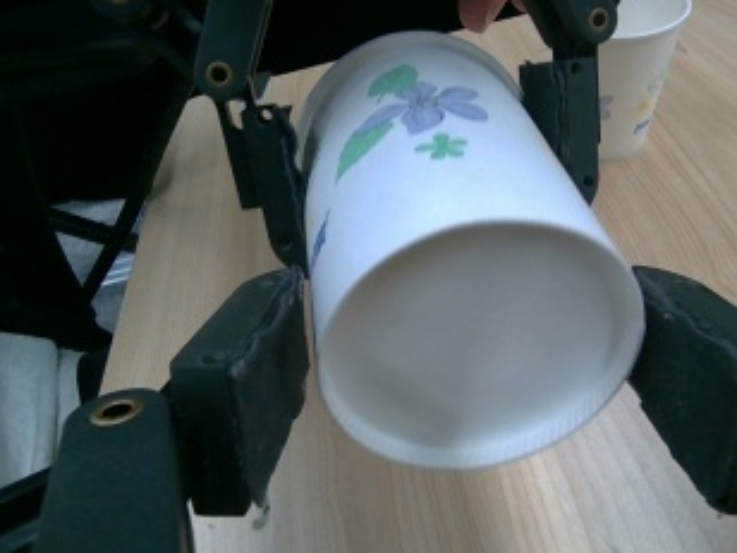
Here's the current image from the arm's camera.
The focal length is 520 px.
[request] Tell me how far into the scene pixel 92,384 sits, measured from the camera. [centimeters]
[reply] Estimated at 31.8 cm.
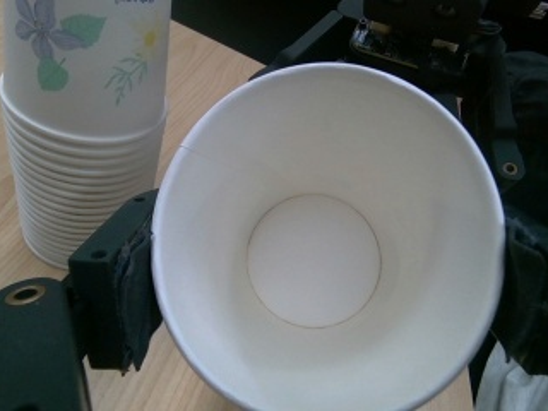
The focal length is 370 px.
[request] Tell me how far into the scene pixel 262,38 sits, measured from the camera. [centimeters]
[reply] Estimated at 52.8 cm.
